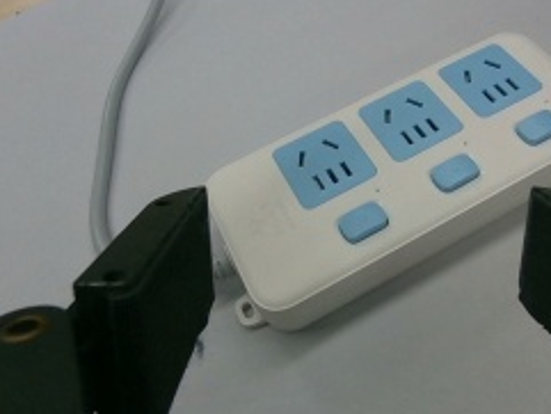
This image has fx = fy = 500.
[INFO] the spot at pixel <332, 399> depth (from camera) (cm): 18.9
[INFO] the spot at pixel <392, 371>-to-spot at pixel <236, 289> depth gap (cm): 2.9
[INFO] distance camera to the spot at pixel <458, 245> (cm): 20.8
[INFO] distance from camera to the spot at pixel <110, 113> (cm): 28.1
